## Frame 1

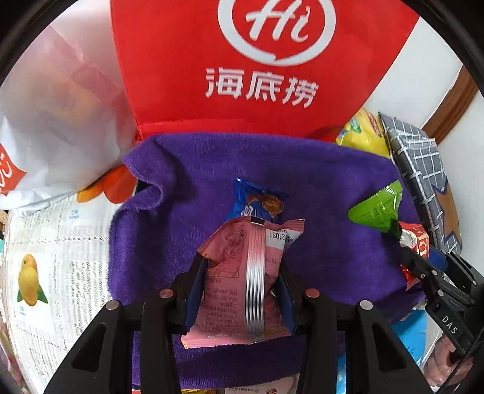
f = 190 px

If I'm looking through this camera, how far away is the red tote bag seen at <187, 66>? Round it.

10 cm

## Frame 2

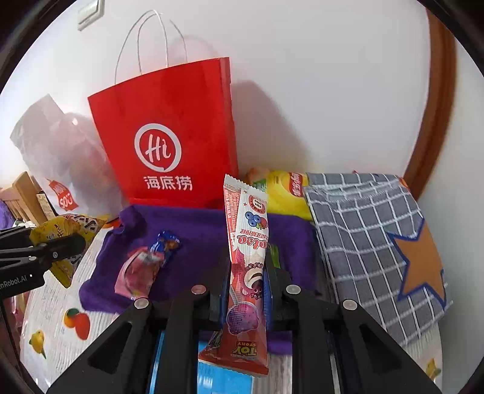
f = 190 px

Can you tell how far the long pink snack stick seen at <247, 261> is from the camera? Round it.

10 cm

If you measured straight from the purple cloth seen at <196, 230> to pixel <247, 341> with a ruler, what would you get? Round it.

27 cm

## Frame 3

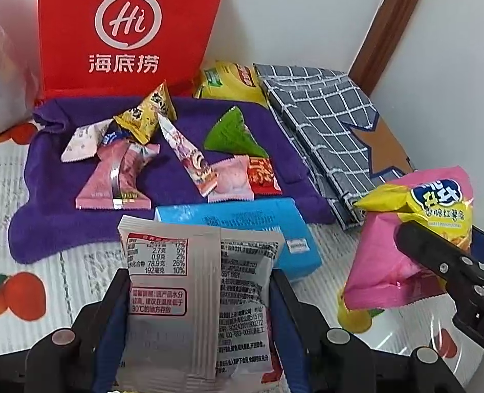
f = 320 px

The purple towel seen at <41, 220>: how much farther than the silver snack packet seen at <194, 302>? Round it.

15 cm

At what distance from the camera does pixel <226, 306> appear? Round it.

10 cm

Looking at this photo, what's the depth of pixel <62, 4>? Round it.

27 cm

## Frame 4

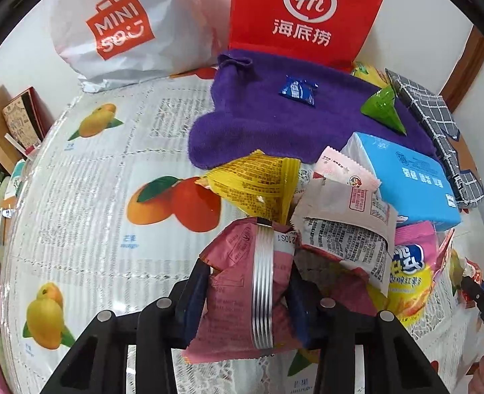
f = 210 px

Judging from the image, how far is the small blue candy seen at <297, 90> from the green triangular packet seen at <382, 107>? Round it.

15 cm

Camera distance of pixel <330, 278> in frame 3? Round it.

37 cm

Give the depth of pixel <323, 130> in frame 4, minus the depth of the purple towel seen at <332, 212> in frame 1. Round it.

5 cm

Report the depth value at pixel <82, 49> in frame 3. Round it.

33 cm

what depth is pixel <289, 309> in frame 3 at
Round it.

9 cm

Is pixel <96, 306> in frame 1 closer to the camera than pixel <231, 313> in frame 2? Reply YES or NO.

NO

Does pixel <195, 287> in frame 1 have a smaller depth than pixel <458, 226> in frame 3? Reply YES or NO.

YES

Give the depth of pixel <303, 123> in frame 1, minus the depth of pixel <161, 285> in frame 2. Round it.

-8 cm

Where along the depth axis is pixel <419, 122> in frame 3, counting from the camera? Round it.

63 cm

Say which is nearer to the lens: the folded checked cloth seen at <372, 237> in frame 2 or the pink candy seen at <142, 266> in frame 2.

the pink candy

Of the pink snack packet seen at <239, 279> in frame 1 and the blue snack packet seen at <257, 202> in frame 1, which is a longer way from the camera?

the blue snack packet

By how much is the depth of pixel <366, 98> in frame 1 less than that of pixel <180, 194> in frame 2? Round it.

18 cm

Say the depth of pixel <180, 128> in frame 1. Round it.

16 cm

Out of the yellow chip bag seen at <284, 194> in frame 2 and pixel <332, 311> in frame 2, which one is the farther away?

the yellow chip bag seen at <284, 194> in frame 2

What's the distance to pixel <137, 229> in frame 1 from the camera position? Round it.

12 cm

